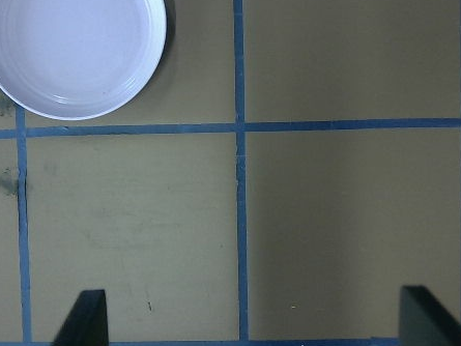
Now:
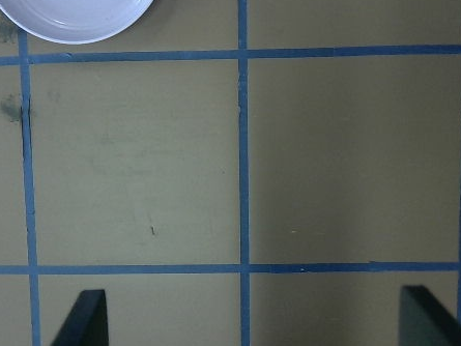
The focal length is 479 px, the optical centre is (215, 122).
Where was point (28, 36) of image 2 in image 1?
[25, 111]
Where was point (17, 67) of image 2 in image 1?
[13, 141]
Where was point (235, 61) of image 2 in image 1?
[233, 134]
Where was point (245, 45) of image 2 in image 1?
[242, 118]
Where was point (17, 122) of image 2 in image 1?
[13, 196]
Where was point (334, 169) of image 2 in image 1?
[333, 243]
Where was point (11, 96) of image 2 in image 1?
[8, 170]
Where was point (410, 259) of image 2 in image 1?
hidden
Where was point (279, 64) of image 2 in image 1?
[276, 138]
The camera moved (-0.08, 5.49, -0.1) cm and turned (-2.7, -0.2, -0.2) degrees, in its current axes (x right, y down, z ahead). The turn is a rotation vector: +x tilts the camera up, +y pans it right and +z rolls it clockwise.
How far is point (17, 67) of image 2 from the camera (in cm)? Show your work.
In image 1: (13, 141)
Lens distortion: small
Without the rotation = (13, 141) rotated by (2.7, 0.2, 0.2) degrees = (15, 118)
Shift in y = 118 - 67 = 51 px
Pixels from centre = 118 - 122 = -4 px
Depth = (focal length * move down - pixels from centre * move ahead) / shift = (479 * 5.49 - (-4) * (-0.1)) / 51 = (2629.71 - 0.4) / 51 = 2629.31 / 51 = 51.6 cm
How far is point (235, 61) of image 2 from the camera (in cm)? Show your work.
In image 1: (233, 134)
Lens distortion: small
Without the rotation = (233, 134) rotated by (2.7, 0.2, 0.2) degrees = (235, 111)
Shift in y = 111 - 61 = 50 px
Pixels from centre = 111 - 122 = -11 px
Depth = (focal length * move down - pixels from centre * move ahead) / shift = (479 * 5.49 - (-11) * (-0.1)) / 50 = (2629.71 - 1.1) / 50 = 2628.61 / 50 = 52.6 cm
